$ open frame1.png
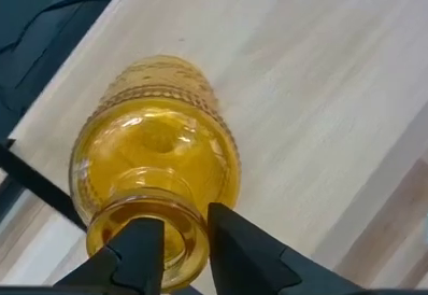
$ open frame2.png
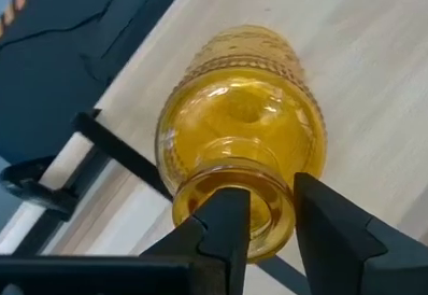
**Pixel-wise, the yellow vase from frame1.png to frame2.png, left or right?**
right

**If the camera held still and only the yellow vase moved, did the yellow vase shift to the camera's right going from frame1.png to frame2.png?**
yes

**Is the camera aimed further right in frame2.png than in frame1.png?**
no

